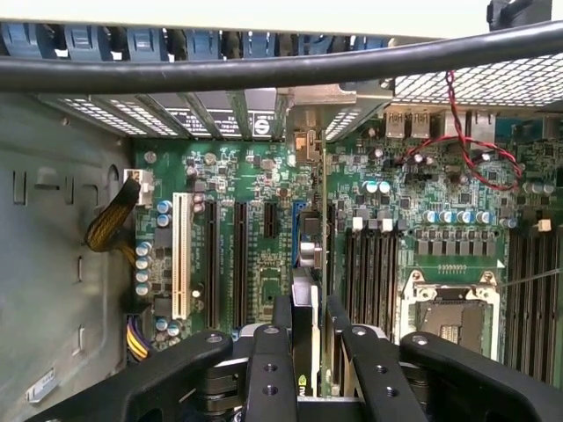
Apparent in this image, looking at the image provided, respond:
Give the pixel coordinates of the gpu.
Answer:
[310,265]

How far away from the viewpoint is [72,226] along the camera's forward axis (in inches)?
7.11

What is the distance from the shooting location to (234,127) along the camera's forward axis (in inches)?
8.29

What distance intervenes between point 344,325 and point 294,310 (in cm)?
2.3

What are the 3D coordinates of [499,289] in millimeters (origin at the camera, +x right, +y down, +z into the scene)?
(164, 56, 257)

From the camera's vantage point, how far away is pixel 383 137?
9.66 inches

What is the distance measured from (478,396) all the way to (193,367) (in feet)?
0.239

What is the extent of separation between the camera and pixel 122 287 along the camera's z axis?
9.41 inches

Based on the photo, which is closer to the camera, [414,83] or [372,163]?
[414,83]

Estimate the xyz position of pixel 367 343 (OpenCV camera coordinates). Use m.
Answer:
(0.026, 0.038, 0.103)

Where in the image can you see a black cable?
(265, 66)

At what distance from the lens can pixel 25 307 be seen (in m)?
0.145

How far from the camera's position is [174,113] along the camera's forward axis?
17.6cm

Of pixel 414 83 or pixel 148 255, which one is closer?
pixel 414 83

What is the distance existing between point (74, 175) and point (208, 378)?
140 millimetres

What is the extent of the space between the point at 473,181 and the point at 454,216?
0.099 feet

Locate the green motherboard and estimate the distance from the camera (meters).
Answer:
(256, 185), 0.248 meters

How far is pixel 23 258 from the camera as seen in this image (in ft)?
0.470

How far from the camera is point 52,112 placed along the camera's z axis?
0.158 m

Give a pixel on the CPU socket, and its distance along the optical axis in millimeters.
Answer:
(449, 311), 255 millimeters
